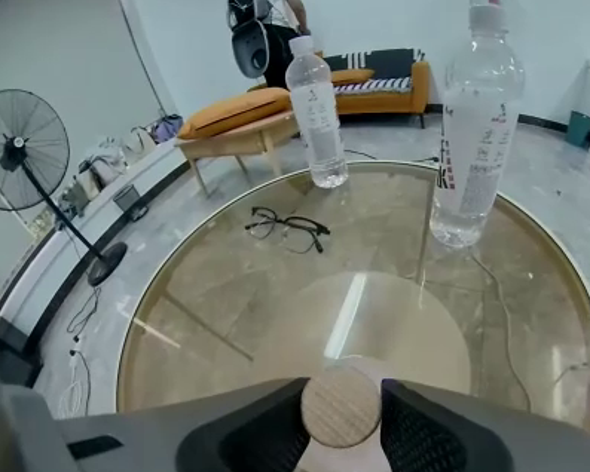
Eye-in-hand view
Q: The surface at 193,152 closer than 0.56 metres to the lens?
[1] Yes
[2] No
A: 2
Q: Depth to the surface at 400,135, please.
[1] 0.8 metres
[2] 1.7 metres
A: 2
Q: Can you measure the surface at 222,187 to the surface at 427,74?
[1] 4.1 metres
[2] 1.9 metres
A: 2
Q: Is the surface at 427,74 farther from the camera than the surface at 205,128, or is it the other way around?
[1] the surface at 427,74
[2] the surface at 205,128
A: 1
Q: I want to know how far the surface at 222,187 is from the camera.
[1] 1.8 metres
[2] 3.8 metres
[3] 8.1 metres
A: 1
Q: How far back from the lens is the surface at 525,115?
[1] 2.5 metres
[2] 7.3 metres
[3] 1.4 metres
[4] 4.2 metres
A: 3
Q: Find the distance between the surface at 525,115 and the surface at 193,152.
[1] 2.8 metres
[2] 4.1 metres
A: 1
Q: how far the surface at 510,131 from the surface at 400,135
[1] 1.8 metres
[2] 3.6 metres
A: 1
